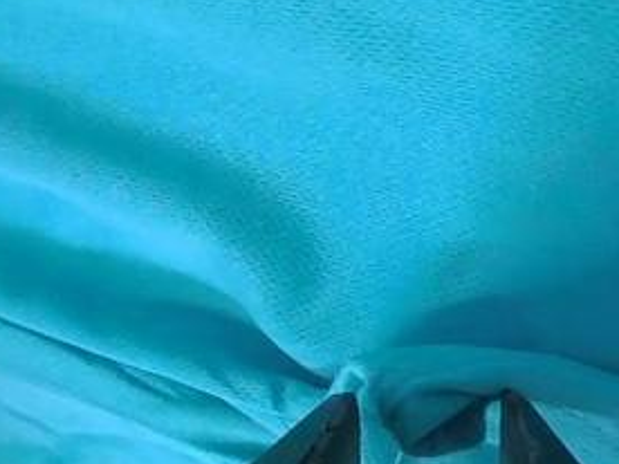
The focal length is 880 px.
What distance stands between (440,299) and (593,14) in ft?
0.22

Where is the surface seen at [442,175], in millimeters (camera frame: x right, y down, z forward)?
(24, -10, 160)

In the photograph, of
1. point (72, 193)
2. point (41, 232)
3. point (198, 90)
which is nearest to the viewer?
point (198, 90)

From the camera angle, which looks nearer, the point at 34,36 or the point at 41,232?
the point at 34,36

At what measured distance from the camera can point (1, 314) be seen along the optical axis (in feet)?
0.78

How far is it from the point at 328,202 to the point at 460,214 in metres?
0.03

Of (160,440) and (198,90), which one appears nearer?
(198,90)

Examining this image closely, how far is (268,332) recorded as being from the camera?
199mm

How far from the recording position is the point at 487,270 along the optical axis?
165 millimetres

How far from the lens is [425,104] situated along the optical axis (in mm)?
154

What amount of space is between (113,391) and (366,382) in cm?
7.9

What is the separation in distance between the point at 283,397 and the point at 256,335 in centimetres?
1.6

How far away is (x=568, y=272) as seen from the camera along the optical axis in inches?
6.12

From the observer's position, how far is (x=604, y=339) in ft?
0.52

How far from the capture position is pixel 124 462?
0.26 meters

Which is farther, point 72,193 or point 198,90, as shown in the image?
point 72,193

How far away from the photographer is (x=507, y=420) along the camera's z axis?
0.13 m

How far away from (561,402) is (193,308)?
0.09 metres

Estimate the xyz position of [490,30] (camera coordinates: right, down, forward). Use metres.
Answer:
(0.028, -0.032, 0.139)

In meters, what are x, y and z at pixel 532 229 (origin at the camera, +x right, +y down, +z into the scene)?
(0.040, 0.000, 0.155)

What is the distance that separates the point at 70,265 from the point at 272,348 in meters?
0.06

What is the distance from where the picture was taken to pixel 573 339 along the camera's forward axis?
0.16 m

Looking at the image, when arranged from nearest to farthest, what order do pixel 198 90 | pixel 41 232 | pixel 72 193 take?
pixel 198 90 < pixel 72 193 < pixel 41 232
